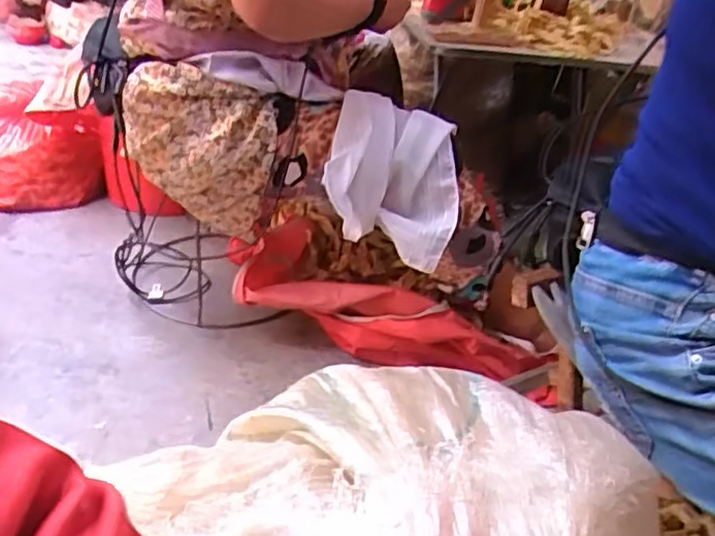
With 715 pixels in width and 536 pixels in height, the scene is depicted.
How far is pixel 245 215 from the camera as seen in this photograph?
0.996 m

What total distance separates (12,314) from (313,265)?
51.1 cm

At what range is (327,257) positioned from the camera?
1.208m

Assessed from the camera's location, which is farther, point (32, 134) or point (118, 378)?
point (32, 134)

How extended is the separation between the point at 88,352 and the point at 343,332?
410mm

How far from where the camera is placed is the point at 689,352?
52.5 centimetres

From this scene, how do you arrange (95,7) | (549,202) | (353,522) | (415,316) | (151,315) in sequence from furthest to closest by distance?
(95,7)
(151,315)
(415,316)
(549,202)
(353,522)

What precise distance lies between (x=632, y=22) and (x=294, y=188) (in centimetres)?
86.7

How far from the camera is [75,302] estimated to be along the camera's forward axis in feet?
3.809

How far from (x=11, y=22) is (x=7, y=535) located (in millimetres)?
2604

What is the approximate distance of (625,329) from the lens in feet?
1.860

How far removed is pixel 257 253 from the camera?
114.3 cm

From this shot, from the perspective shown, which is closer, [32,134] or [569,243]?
[569,243]

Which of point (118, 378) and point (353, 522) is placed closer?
point (353, 522)

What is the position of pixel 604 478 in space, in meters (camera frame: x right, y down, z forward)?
(0.160, 0.137, 0.427)

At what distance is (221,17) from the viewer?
86.3 cm

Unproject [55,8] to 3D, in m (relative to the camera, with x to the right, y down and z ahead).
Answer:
(-1.020, -0.876, 2.222)

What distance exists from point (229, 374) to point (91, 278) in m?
0.389

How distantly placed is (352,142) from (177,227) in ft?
2.021

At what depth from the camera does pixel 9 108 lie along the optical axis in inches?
57.88

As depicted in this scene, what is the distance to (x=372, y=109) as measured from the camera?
3.310 ft

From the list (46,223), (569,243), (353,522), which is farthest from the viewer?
(46,223)

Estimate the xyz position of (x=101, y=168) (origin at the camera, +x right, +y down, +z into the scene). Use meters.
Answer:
(-0.579, -0.225, 1.491)
